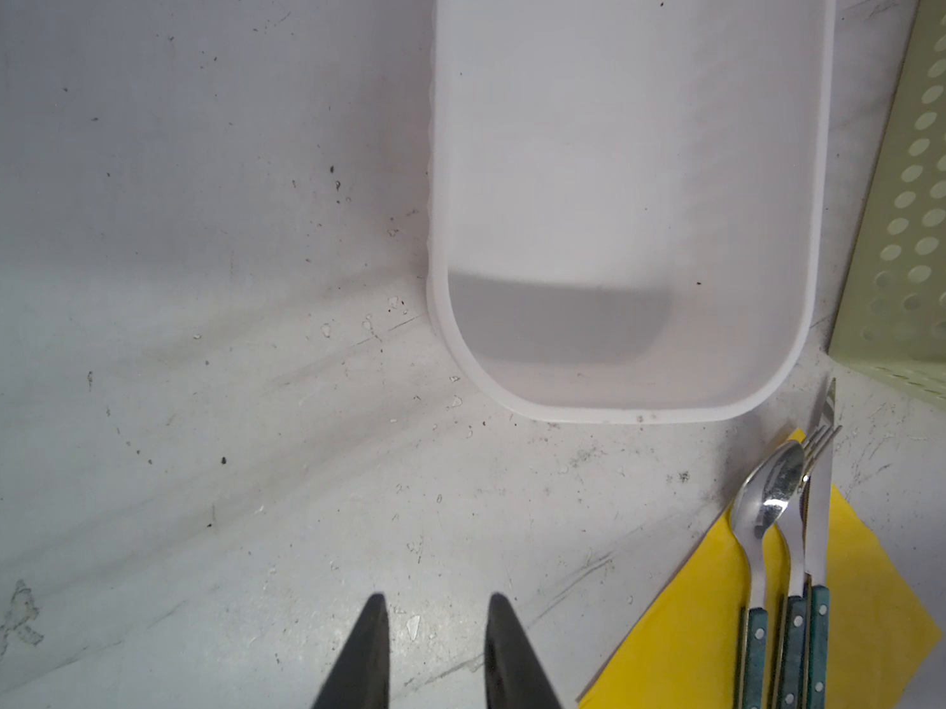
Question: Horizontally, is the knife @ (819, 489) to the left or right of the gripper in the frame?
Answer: Right.

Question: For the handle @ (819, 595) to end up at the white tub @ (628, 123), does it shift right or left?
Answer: Left.

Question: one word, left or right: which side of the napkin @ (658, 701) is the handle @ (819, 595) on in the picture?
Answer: Right.

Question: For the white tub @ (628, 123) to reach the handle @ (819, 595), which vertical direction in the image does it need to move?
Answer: Down.

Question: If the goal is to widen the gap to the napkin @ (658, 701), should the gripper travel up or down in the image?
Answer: Up.

